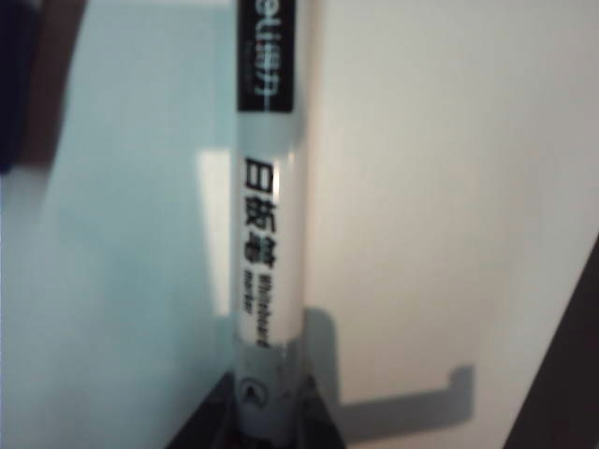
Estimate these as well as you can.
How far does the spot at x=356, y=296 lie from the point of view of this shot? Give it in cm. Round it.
9 centimeters
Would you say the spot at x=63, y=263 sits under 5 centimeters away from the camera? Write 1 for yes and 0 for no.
0
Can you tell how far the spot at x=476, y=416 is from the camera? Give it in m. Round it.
0.11 meters
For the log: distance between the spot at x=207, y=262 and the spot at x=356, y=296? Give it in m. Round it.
0.03 meters
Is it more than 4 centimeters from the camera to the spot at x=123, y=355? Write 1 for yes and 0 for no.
1
